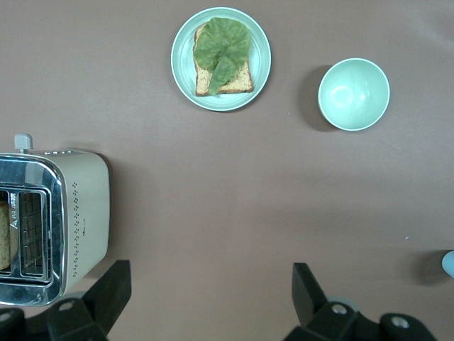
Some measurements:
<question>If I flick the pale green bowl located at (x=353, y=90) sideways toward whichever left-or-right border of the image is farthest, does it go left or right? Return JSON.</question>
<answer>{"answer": "left"}</answer>
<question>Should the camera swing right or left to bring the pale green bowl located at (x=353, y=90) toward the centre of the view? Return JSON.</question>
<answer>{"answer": "right"}</answer>
